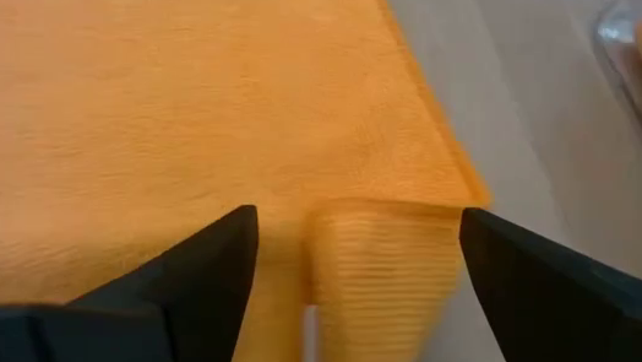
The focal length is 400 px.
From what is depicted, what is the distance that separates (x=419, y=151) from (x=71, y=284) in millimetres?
113

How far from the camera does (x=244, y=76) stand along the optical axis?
5.33 inches

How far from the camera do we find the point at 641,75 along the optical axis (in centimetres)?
18.4

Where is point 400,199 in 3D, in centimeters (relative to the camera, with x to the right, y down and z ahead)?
(2.6, 0.6, 13.1)

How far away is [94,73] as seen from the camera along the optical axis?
12.3 centimetres

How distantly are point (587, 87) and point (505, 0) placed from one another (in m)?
0.06

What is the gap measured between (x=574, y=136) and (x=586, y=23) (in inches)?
2.87

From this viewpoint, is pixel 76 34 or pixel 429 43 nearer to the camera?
pixel 76 34

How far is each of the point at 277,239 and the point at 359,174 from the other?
0.04 m

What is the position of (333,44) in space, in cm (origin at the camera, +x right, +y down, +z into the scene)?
(0.5, -5.1, 14.8)

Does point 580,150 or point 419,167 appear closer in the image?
point 419,167

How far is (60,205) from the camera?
109 millimetres

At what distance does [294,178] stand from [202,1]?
74mm

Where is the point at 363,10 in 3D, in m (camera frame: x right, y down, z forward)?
(0.017, -0.069, 0.158)

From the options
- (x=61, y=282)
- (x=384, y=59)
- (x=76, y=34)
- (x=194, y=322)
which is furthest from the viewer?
(x=384, y=59)

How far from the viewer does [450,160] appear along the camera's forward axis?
14.2cm

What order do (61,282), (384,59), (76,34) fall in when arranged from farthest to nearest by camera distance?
(384,59) > (76,34) > (61,282)

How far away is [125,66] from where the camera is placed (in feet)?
0.41

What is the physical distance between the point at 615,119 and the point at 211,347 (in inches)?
7.51

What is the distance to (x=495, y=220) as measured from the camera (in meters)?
0.10

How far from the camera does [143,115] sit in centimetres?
12.3

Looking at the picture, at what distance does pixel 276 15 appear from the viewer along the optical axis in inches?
5.79

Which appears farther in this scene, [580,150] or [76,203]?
[580,150]
